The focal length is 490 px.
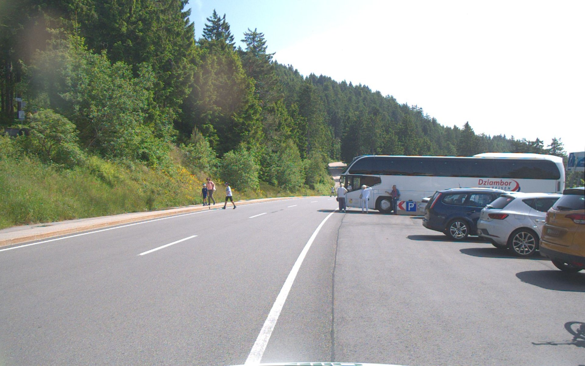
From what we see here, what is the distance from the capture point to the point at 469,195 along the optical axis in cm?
1490

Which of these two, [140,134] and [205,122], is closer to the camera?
[140,134]

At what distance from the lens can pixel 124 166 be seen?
2946 centimetres

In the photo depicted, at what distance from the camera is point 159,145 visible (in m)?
34.3

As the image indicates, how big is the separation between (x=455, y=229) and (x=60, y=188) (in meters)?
15.5

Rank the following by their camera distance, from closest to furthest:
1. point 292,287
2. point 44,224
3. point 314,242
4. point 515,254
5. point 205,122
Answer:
point 292,287 → point 515,254 → point 314,242 → point 44,224 → point 205,122

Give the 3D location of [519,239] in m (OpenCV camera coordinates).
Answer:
(5.16, 1.31, 11.40)

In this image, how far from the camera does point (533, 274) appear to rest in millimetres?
8872

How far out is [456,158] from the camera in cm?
2909

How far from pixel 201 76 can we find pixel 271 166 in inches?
584

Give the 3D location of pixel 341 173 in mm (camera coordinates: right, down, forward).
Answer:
(2781, -387, 30735)

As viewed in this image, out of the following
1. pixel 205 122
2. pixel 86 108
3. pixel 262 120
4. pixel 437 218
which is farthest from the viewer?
pixel 262 120

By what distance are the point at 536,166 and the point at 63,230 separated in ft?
81.6

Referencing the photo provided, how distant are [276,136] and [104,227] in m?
51.1

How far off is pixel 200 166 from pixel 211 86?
19895 millimetres

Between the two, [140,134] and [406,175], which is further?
[140,134]

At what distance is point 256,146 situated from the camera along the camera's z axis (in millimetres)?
58068

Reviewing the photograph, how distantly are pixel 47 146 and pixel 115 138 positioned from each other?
514 cm

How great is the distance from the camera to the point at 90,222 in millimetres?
17174

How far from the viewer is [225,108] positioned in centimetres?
5670

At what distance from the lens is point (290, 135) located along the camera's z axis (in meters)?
79.9

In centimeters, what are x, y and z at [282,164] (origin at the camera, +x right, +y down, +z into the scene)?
(-203, -210, 6909)

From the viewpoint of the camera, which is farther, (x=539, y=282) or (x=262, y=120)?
(x=262, y=120)
